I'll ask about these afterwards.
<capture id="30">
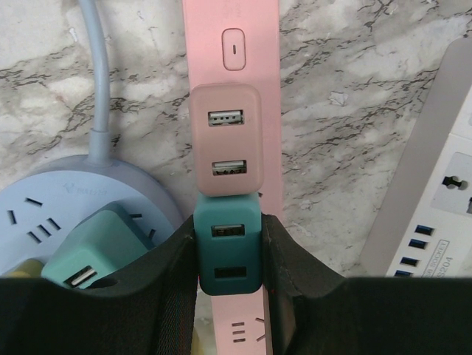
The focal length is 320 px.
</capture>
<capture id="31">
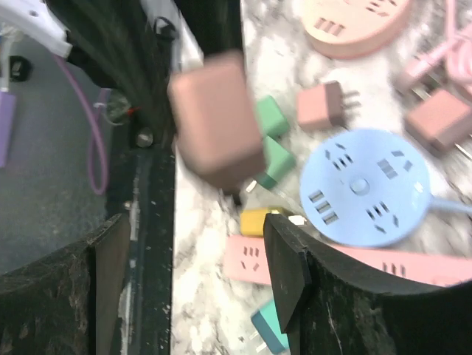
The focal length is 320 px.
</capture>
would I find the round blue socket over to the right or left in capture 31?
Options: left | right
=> right
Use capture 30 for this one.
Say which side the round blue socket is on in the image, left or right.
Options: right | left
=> left
